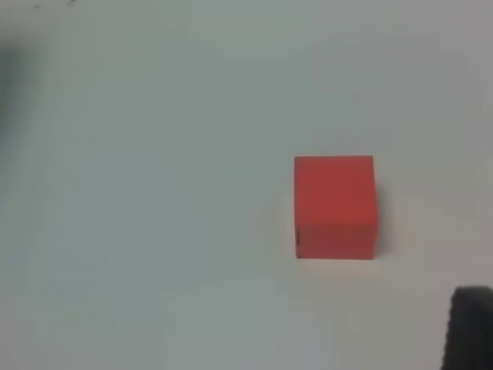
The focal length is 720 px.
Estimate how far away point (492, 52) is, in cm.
44.4
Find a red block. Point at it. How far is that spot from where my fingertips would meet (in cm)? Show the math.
Where the fingertips would meet: pixel (177, 329), depth ≈ 12.0 cm
Red block: pixel (334, 186), depth ≈ 35.9 cm
Forward = object depth − fingertip depth = 35.9 − 12.0 = 23.9 cm
Right of the fingertips ≈ 8.3 cm
Down from the fingertips ≈ -1.1 cm
Total distance = √(forward² + right² + down²) = √(23.9² + 8.3² + (-1.1)²) = 25.3 cm
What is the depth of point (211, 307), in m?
0.365
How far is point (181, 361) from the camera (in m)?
0.350
